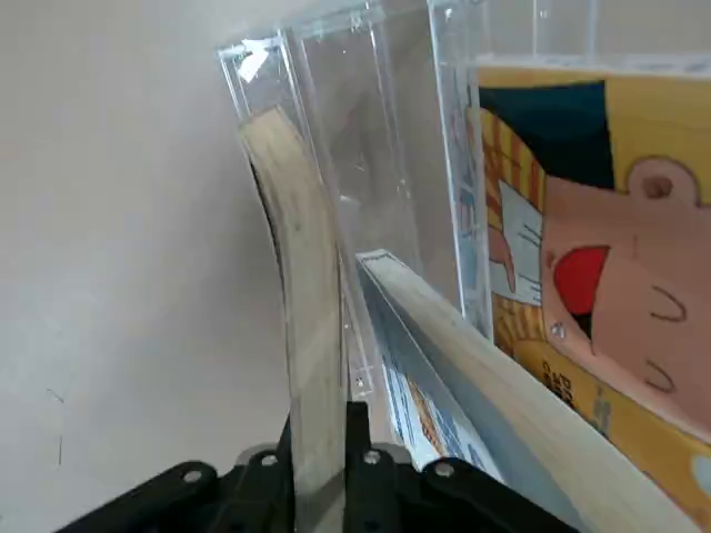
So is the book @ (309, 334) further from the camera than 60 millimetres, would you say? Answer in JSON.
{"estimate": true}
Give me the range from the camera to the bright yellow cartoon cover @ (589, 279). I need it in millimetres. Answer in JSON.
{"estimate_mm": 125}
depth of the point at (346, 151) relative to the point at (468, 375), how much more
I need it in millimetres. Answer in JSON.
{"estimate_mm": 170}
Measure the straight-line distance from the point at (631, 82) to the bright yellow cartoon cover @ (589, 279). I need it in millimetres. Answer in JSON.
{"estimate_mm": 55}
